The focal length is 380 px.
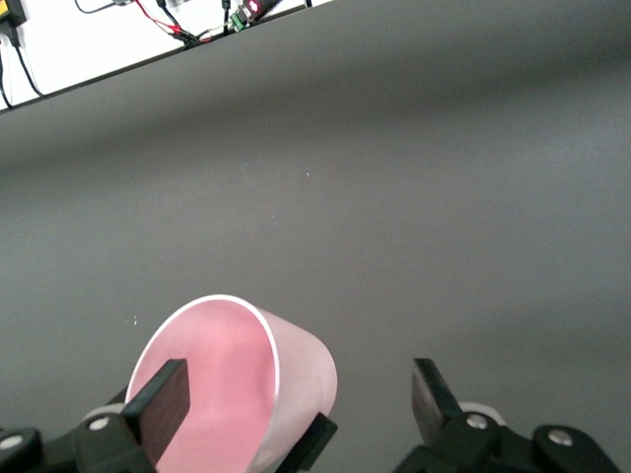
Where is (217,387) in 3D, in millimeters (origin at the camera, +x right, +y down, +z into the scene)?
(-57, 85, 214)

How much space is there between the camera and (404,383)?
54.8cm

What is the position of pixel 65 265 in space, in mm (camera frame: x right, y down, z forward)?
(-458, 50, 686)

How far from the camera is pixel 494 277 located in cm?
51.7

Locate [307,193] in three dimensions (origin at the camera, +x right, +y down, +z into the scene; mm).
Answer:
(-17, -67, 576)

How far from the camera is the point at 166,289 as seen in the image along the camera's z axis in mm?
637

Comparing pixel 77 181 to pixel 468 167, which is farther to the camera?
pixel 77 181

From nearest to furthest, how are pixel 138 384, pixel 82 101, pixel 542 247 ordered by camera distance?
pixel 138 384
pixel 542 247
pixel 82 101

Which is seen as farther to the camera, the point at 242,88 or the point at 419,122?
the point at 242,88

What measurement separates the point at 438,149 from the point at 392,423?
1.308 feet

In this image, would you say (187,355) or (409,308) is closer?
(187,355)

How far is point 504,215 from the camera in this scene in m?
0.51

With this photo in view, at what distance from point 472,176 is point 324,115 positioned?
0.23 m

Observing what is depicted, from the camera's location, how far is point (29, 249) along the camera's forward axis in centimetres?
70.5

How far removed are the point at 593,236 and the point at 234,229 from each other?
1.647 ft

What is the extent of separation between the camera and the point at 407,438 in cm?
54.8

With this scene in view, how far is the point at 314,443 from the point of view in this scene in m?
0.17

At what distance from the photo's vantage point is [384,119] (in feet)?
1.79

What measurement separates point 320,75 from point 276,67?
7.2cm

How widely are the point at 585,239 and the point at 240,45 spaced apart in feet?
1.86

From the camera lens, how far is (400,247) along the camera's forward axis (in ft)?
1.79

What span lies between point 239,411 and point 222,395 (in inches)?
0.56

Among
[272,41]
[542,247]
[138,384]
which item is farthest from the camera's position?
[272,41]
